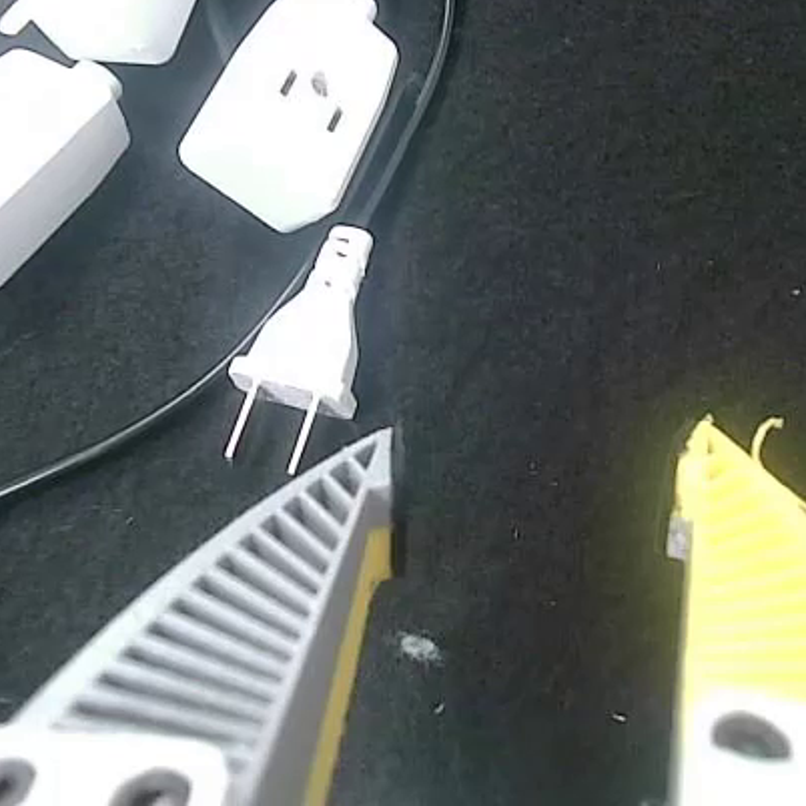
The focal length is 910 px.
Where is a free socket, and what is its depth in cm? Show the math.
Pixel: (291, 103)
Edges: (231, 56), (369, 138)
Size in the image = √((369 - 231)² + (138 - 56)²) = 161 px
Actual size ≈ 3.2 cm
Depth = focal length × actual size / size in the image = 910 × 3.2 / 161 = 18.1 cm
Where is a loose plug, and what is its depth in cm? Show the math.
Pixel: (299, 369)
Edges: (253, 343), (357, 354)
Size in the image = √((357 - 253)² + (354 - 343)²) = 105 px
Actual size ≈ 2.0 cm
Depth = focal length × actual size / size in the image = 910 × 2.0 / 105 = 17.3 cm
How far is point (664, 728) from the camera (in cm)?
15.9
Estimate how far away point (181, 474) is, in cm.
17.8
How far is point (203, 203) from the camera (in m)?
0.20
